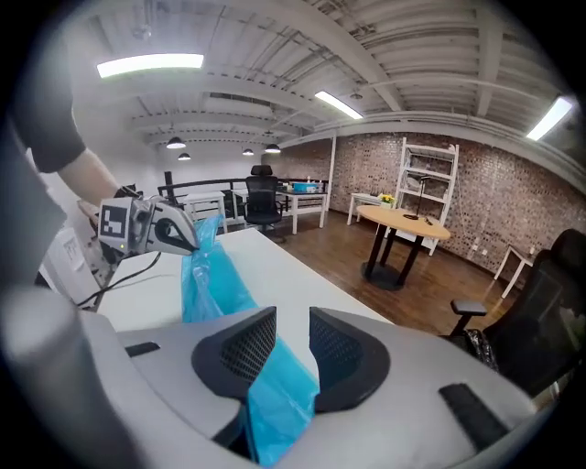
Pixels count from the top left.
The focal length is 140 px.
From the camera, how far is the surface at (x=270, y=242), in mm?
539

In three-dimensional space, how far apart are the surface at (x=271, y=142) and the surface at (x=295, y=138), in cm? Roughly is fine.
148

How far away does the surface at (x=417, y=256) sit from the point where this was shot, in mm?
1930

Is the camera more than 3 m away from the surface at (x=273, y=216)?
no

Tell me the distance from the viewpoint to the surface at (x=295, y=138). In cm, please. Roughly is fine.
464

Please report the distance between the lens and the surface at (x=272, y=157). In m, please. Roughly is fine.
6.29

